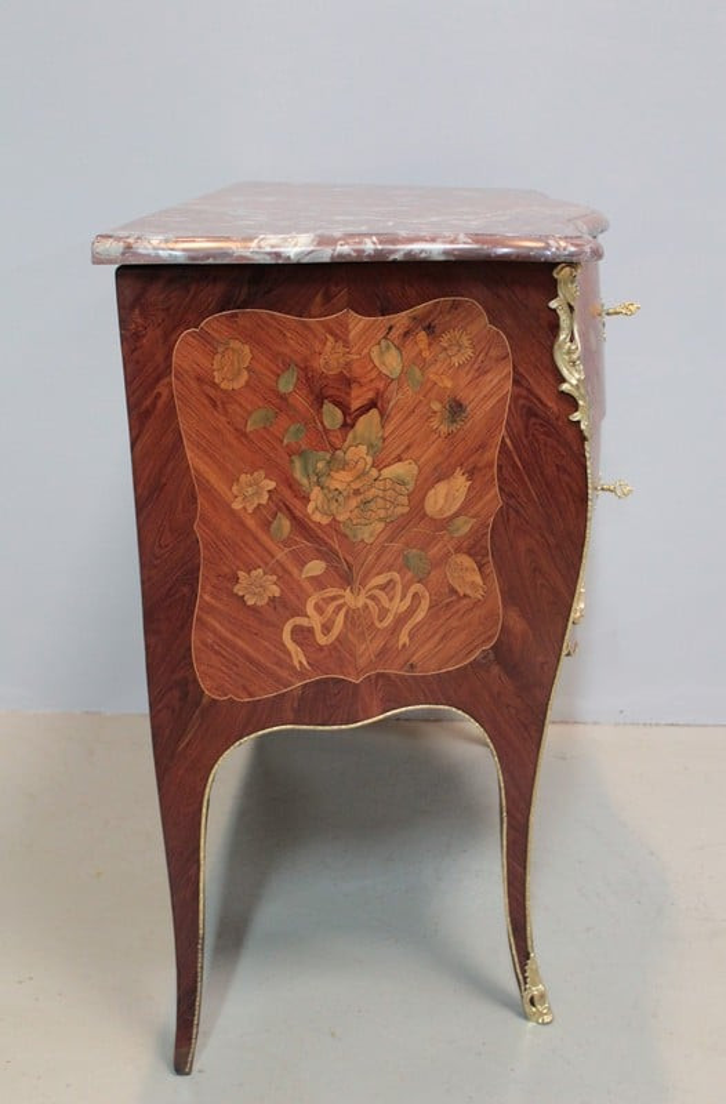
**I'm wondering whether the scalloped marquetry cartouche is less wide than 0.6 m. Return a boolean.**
True

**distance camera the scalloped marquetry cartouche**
1.83 m

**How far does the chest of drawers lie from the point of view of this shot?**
1.83 m

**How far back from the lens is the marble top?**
1.76 m

